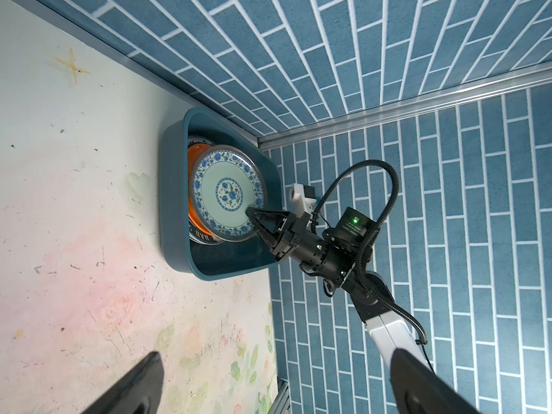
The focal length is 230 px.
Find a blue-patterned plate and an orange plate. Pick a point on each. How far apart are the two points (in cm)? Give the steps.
Blue-patterned plate: at (226, 181), depth ≈ 41.6 cm
Orange plate: at (196, 150), depth ≈ 37.5 cm
Difference across the image ≈ 5.7 cm
Depth difference = 41.6 - 37.5 = 4.1 cm
Straight-line distance = sqrt(difference across the image^2 + depth difference^2) = sqrt(5.7^2 + 4.1^2) = 7.0 cm
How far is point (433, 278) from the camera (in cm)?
57.9
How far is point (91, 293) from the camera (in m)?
0.267
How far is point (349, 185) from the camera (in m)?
0.646
